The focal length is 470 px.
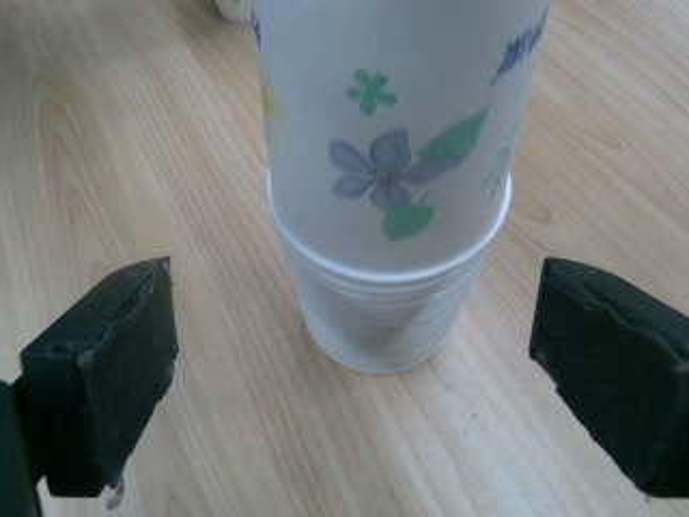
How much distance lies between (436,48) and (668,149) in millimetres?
248

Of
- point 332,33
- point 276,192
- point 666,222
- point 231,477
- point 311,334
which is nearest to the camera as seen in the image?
point 332,33

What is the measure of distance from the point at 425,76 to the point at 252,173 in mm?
201

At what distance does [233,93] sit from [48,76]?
0.461 feet

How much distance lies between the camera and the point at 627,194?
254 mm

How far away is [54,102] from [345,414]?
0.929 ft

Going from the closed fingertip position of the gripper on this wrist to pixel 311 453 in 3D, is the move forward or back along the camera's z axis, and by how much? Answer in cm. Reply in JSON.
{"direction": "forward", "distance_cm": 8.8}

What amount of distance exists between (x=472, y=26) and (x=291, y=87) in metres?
0.035

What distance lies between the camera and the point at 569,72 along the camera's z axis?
297mm

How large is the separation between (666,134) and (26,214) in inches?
14.57

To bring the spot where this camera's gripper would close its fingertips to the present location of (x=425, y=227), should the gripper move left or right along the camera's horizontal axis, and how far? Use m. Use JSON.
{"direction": "right", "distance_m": 0.018}

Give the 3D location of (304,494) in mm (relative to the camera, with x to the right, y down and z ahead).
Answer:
(-17, 98, 193)

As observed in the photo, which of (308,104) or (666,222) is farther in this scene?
(666,222)

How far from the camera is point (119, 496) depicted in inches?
7.66

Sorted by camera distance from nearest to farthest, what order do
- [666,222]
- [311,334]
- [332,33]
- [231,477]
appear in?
[332,33]
[231,477]
[311,334]
[666,222]

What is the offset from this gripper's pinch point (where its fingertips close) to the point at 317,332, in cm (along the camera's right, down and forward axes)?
(-1.4, 2.5, 8.8)

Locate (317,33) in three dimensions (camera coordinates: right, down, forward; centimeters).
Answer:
(-0.5, -3.9, 8.0)

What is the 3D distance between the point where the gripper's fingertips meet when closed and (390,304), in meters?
0.032

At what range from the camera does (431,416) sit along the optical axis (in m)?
0.206

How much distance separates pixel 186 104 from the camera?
0.300 metres

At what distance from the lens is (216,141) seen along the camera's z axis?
0.284 m

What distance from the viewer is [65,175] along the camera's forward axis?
27.7 centimetres

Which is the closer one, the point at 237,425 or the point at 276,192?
the point at 276,192

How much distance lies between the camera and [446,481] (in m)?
0.194

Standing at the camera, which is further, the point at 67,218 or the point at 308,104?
the point at 67,218

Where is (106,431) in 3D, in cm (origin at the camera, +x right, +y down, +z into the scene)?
(-3.5, 2.5, 6.6)

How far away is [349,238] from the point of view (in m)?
0.120
